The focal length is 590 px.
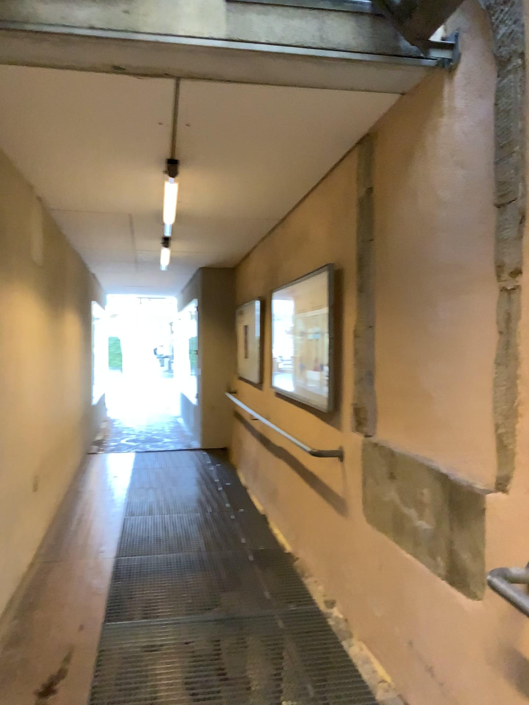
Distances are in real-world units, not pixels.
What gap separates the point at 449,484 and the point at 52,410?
11.5 ft

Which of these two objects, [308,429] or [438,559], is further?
[308,429]

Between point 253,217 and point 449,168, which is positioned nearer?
point 449,168

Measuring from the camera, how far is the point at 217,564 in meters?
3.97

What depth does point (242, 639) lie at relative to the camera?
298 cm

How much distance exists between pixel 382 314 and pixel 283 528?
7.29 feet

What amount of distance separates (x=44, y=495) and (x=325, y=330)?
239cm

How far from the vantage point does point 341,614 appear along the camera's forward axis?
3211 millimetres

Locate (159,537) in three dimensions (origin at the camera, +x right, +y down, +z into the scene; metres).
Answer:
(-0.81, 1.43, 4.51)

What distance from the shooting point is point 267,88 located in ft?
8.01

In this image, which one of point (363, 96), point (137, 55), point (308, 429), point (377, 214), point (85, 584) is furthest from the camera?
point (308, 429)

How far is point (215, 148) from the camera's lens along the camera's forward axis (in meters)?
3.19

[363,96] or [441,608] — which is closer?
[441,608]

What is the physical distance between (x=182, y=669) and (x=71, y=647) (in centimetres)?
59

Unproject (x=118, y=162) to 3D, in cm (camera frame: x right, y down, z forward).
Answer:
(-85, -108, 340)

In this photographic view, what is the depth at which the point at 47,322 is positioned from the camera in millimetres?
4430

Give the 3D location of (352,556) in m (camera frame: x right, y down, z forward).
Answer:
(0.47, 1.10, 3.16)

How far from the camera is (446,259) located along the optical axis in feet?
7.46

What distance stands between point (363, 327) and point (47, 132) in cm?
191

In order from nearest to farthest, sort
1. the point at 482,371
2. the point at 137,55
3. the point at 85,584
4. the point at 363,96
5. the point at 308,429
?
the point at 482,371 < the point at 137,55 < the point at 363,96 < the point at 85,584 < the point at 308,429

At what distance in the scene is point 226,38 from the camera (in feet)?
7.12

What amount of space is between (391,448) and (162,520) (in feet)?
9.00

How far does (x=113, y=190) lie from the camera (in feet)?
13.1
